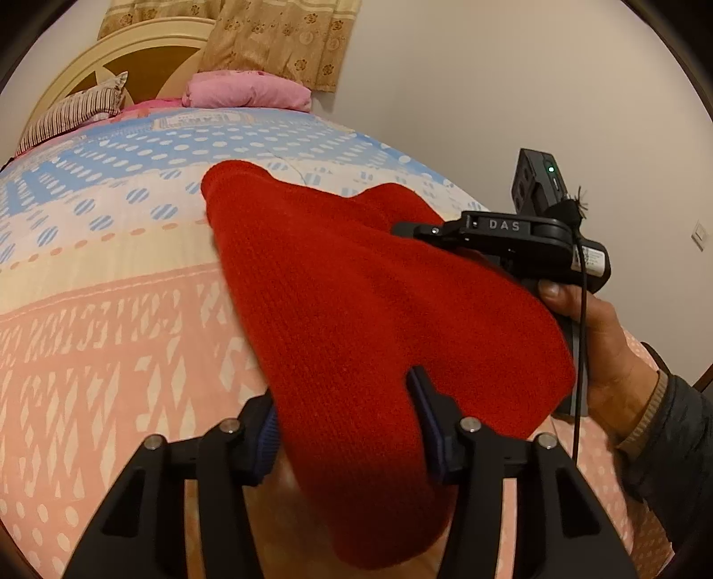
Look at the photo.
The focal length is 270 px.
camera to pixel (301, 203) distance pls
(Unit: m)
It's about 0.199 m away.
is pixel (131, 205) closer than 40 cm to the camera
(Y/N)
Y.
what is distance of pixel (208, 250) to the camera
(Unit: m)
The camera is 0.195 m from pixel (208, 250).
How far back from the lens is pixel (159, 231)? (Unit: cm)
Roughly 19.5 cm.
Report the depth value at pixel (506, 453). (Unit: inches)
Maybe 2.5 in.
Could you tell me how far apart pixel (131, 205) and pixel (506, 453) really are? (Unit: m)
0.348 m
